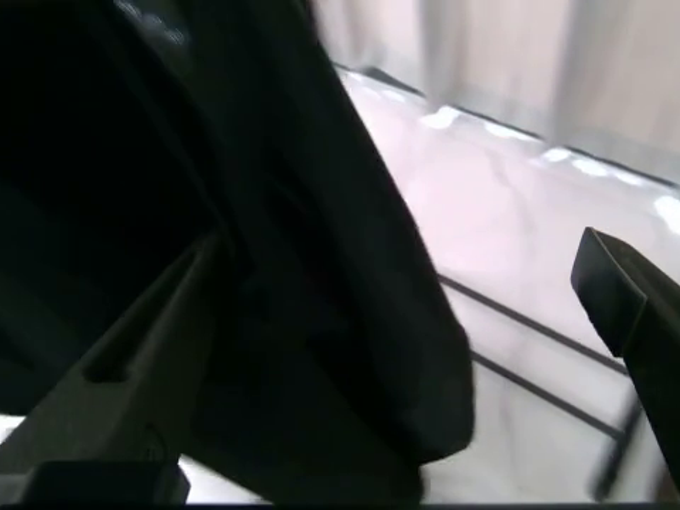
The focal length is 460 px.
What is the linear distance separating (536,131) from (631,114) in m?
0.268

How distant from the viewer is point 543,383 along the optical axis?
1.001m

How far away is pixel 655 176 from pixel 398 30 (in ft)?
2.939

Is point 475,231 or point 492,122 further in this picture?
point 492,122

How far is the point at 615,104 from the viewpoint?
1.181 m

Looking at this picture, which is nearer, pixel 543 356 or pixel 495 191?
pixel 543 356

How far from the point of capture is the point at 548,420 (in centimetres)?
95.9

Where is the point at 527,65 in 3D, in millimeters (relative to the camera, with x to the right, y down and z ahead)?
(529, -534, 1257)

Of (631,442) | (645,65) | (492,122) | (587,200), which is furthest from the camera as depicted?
(492,122)

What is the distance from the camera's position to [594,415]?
3.101 feet

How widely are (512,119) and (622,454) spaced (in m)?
0.983

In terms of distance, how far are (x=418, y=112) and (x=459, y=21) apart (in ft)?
1.075

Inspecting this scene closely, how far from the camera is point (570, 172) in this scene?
130.7cm

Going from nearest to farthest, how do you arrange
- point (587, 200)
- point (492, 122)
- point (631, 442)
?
point (631, 442) < point (587, 200) < point (492, 122)

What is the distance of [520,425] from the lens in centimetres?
96.5

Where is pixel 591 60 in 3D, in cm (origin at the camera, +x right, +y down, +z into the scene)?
(64.4, -50.0, 112.8)

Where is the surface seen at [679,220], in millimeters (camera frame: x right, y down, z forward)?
(907, -93, 1159)

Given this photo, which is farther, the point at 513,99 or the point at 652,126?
the point at 513,99

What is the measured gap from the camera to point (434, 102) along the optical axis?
1473 mm

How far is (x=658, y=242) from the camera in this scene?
1.139 m

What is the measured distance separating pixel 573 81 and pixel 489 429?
91.6 centimetres

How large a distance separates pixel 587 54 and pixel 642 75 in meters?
0.146

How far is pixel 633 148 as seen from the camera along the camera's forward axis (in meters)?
1.218
